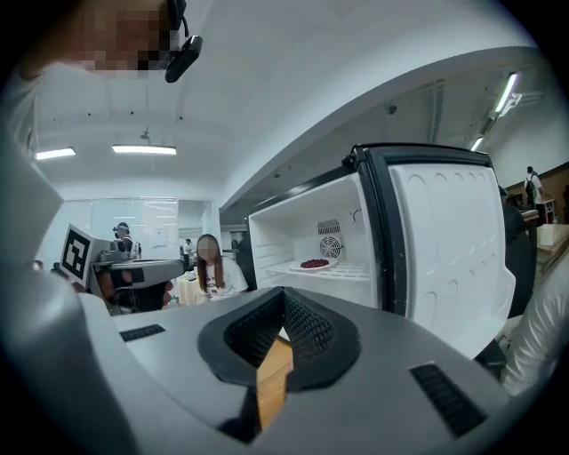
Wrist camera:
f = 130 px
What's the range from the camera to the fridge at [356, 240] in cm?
40.2

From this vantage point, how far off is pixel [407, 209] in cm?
13.7

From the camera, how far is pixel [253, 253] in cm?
44.6

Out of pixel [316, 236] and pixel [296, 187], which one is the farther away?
pixel [316, 236]

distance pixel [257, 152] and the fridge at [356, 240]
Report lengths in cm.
206.7

